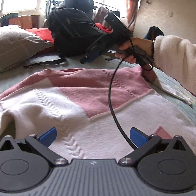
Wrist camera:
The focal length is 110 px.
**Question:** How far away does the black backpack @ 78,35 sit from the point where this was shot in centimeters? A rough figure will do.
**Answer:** 49 cm

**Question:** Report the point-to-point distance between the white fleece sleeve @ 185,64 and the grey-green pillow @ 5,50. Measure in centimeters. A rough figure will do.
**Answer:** 68 cm

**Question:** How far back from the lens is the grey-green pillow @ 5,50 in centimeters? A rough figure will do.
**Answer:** 36 cm

